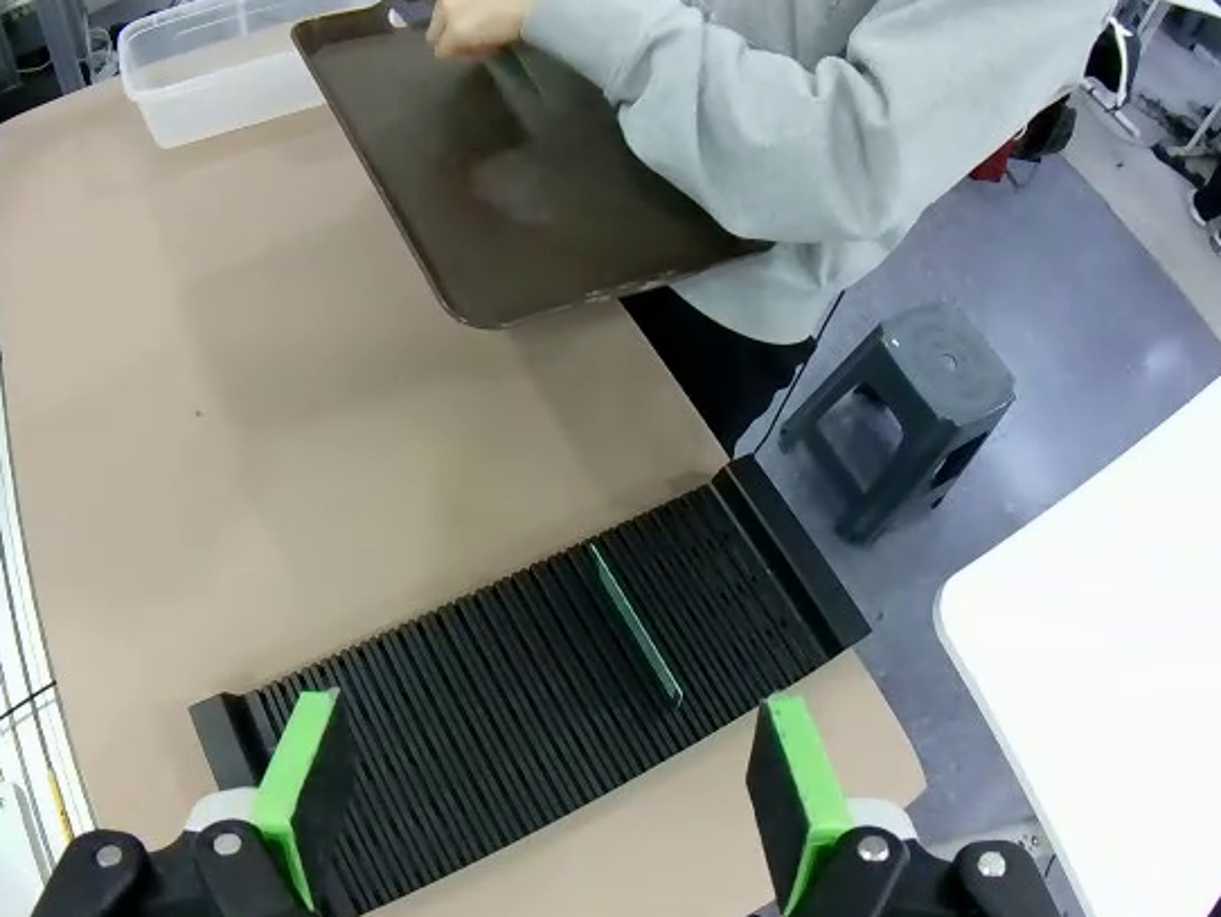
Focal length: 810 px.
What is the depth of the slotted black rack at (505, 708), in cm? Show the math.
Physical size ≈ 17.7 cm
Edge pixels: (489, 587), (586, 803)
Apparent size = √((586 - 489)² + (803 - 587)²) = 237 px
Depth = focal length · physical size / apparent size = 810 · 17.7 / 237 = 60.5 cm
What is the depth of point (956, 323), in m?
1.499
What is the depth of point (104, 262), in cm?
75.2
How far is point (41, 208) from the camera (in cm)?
78.4
